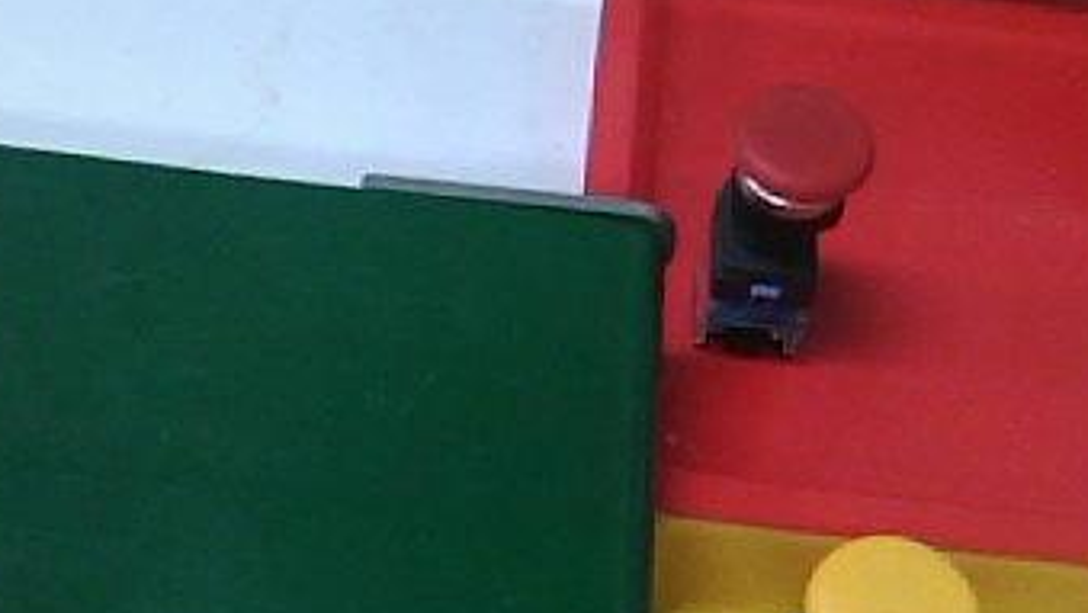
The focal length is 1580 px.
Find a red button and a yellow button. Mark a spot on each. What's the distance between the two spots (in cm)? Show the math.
Red button: pixel (807, 146), depth ≈ 40.2 cm
Yellow button: pixel (890, 611), depth ≈ 33.5 cm
Difference across the image ≈ 11.2 cm
Depth difference = 40.2 - 33.5 = 6.7 cm
Distance = √(difference across the image² + depth difference²) = √(11.2² + 6.7²) = 13.1 cm
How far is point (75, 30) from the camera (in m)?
0.511
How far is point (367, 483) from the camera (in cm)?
35.2
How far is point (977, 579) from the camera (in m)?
0.403
